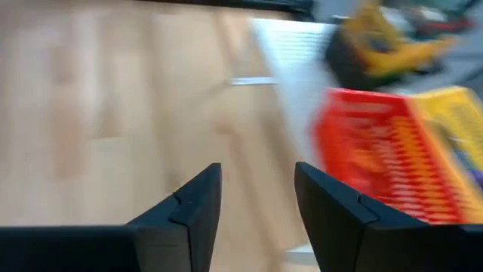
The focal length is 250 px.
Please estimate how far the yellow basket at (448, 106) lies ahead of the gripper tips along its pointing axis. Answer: 0.221 metres forward.
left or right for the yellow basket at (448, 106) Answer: I'm going with right.
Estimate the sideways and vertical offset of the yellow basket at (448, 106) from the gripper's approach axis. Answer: It's 0.266 metres right and 0.023 metres down in the gripper's frame.
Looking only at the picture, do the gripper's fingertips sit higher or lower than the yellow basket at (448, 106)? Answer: The gripper's fingertips are lower in the picture.
